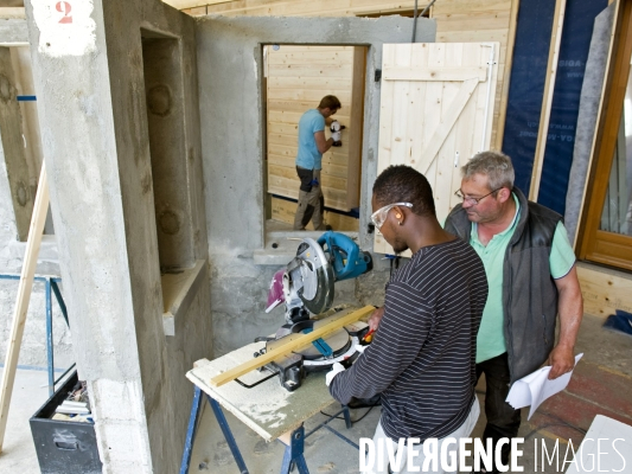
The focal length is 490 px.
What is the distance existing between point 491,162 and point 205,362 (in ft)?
5.37

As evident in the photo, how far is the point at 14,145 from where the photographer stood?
3553 millimetres

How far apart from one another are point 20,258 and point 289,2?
428cm

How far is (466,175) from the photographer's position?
2.36 meters

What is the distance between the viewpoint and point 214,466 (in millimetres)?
2960

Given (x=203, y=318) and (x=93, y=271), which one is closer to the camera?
(x=93, y=271)

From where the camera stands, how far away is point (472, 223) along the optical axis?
97.4 inches

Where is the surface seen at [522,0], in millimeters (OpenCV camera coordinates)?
(1977, -2267, 4689)

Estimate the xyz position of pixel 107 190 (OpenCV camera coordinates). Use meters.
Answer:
(-0.87, -0.20, 2.02)

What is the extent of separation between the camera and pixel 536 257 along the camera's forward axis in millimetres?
2306

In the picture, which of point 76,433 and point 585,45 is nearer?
point 76,433

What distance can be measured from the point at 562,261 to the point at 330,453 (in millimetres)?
1833

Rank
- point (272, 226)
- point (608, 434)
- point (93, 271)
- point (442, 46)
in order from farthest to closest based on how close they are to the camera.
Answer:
point (272, 226), point (442, 46), point (93, 271), point (608, 434)

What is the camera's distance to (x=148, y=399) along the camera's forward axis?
2.41 meters

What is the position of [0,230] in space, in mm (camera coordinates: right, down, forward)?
(-2344, -49, 3603)

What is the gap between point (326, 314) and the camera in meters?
2.64

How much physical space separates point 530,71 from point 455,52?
1857mm

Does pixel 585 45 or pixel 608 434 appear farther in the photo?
pixel 585 45

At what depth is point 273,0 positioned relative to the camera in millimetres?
6062

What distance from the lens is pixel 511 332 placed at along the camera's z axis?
7.84 ft

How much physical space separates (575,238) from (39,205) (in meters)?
4.75

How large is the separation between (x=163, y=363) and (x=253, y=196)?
154 centimetres

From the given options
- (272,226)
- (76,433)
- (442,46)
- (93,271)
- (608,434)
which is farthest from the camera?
(272,226)
